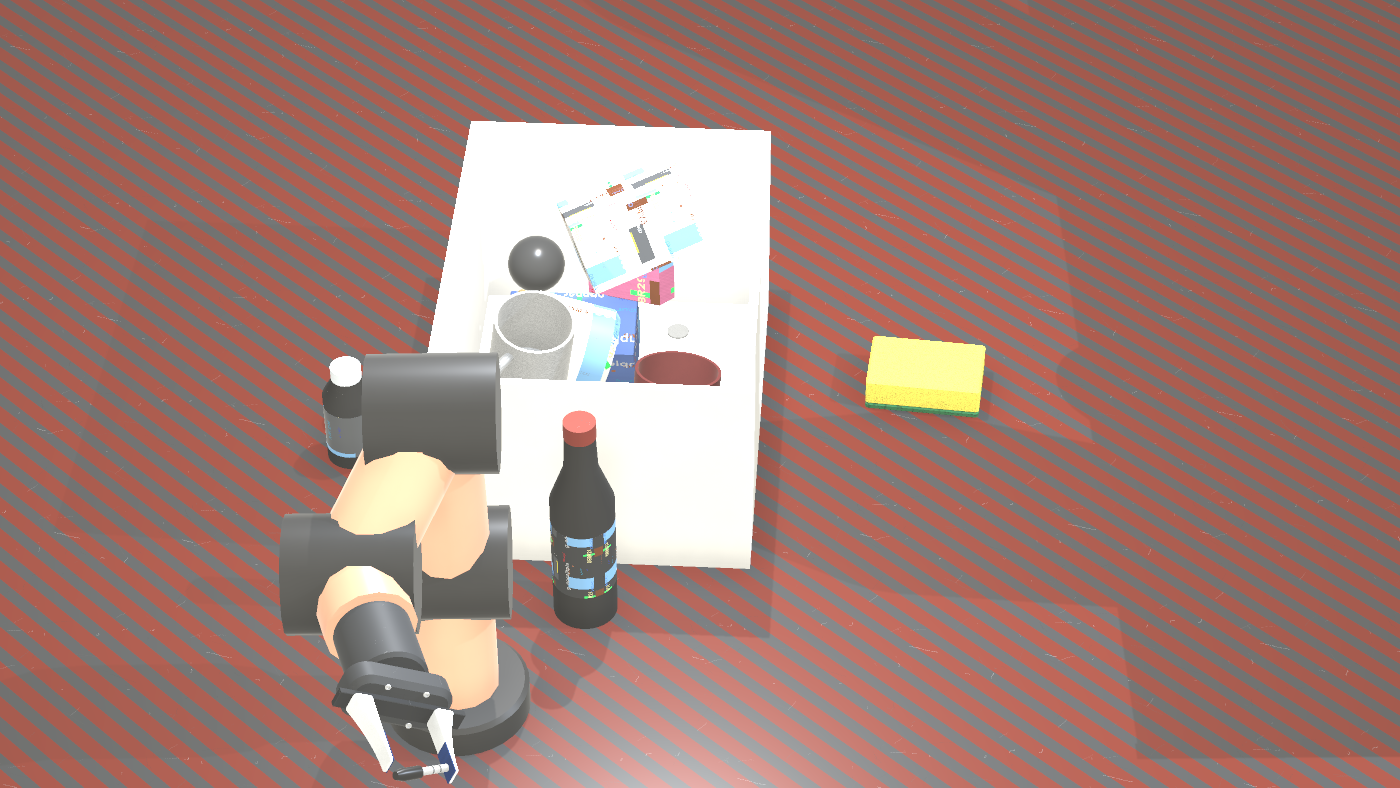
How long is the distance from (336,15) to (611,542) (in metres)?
1.05

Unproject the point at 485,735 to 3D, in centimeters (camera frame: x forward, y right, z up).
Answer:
(294.3, -19.1, -30.4)

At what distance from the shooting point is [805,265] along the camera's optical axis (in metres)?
3.48

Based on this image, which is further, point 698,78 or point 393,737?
point 698,78

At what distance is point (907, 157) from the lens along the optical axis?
3.63m

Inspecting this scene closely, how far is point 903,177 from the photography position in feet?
11.81

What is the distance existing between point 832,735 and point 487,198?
71.9 centimetres

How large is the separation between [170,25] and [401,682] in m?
1.46

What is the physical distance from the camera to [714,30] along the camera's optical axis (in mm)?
3811

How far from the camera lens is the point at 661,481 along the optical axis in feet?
10.07

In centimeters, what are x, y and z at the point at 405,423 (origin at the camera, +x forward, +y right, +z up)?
(266.4, -23.7, -2.4)

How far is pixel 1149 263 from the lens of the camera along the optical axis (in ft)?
11.44

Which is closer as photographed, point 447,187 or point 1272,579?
point 1272,579

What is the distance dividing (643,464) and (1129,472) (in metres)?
0.51

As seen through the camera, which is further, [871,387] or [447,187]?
[447,187]

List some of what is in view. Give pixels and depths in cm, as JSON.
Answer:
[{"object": "bottle", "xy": [583, 531], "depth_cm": 299.6}]

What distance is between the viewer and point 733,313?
3420 millimetres

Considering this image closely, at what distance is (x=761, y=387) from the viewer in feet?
10.82
